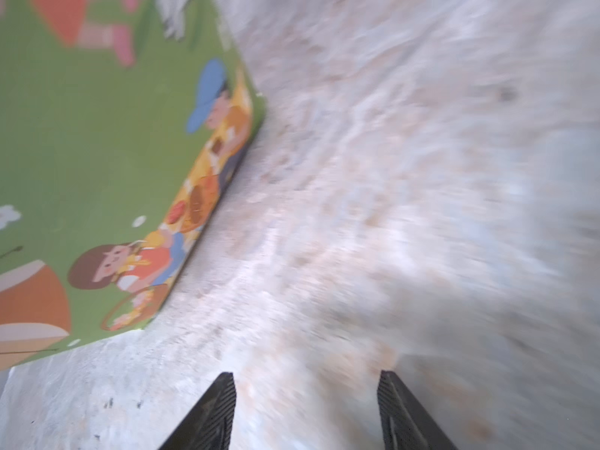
<question>Pixel column 195, row 279 and pixel column 285, row 347: which is further from the camera? Answer in a sentence.</question>
<answer>I think pixel column 195, row 279.</answer>
<question>Please estimate how far pixel column 195, row 279 lies from pixel column 285, row 347. Report lengths in millimeters. Roughly is fine. Tell me briefly.</question>
<answer>Estimated: 98 millimetres.</answer>
<question>What's the distance from my viewpoint to pixel column 413, row 295 (millimeters)? Roughly is fine. Tell me briefly.</question>
<answer>100 millimetres from the camera.</answer>
<question>Estimate depth: pixel column 54, row 28. Report lengths in millimeters. Roughly is fine. Answer in a sentence.</question>
<answer>I'd say 89 millimetres.</answer>
<question>the depth at pixel column 539, row 14 (millimeters)? Roughly is fine. Tell me briefly.</question>
<answer>Somewhere near 109 millimetres.</answer>
<question>What's the z-distance of pixel column 151, row 428 from the camera (millimeters)? Roughly is fine. Answer in a sentence.</question>
<answer>It's about 166 millimetres away.</answer>
<question>how far apart pixel column 413, row 295 and pixel column 54, row 28
Report lengths in millimeters. Roughly is fine. Tell me briefly.</question>
<answer>About 154 millimetres, straight-line.</answer>
